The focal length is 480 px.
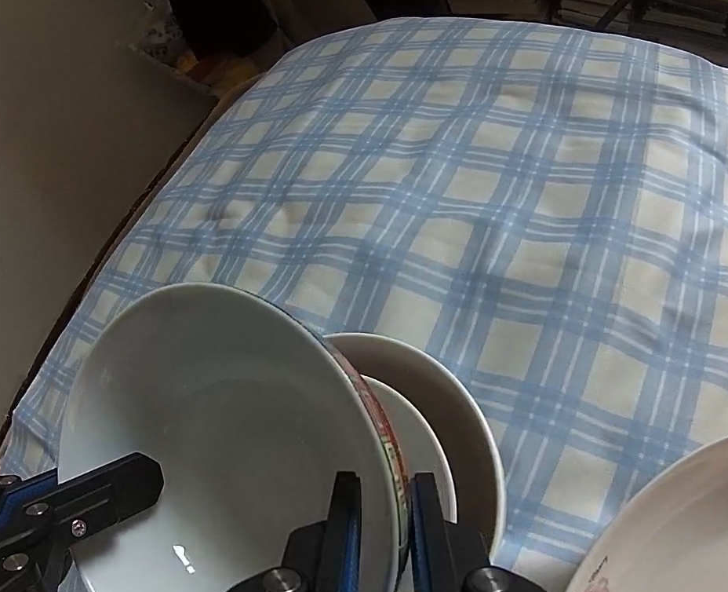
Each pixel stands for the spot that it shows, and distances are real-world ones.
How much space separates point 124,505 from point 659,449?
0.703ft

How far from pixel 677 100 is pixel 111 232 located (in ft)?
3.94

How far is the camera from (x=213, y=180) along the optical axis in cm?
41.2

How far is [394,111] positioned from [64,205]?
3.150ft

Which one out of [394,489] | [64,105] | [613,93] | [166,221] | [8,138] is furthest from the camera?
[64,105]

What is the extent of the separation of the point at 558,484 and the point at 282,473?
12.2 cm

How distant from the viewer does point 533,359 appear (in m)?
0.22

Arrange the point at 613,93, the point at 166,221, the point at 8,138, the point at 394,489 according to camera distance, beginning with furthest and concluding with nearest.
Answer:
the point at 8,138, the point at 166,221, the point at 613,93, the point at 394,489

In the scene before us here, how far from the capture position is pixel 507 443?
0.20m

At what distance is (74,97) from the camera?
35.56 inches

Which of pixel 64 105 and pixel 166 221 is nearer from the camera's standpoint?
pixel 166 221

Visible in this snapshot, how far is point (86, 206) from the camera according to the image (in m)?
1.03

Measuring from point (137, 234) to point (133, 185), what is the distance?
0.83 meters

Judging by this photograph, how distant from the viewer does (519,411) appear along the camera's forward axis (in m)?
0.21

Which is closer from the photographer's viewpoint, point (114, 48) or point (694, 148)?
point (694, 148)

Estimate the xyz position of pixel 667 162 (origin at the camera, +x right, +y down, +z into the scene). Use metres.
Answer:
(0.182, -0.088, 0.246)

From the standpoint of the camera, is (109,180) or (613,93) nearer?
(613,93)

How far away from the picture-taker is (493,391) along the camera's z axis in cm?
21.8

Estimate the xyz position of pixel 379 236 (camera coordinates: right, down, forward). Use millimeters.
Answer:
(9, -35, 281)

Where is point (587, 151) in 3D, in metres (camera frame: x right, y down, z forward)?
(0.140, -0.096, 0.276)

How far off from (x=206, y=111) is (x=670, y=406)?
4.288 ft

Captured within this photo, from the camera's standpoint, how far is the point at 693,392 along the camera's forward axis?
185 mm

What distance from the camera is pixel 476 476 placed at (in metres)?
0.15
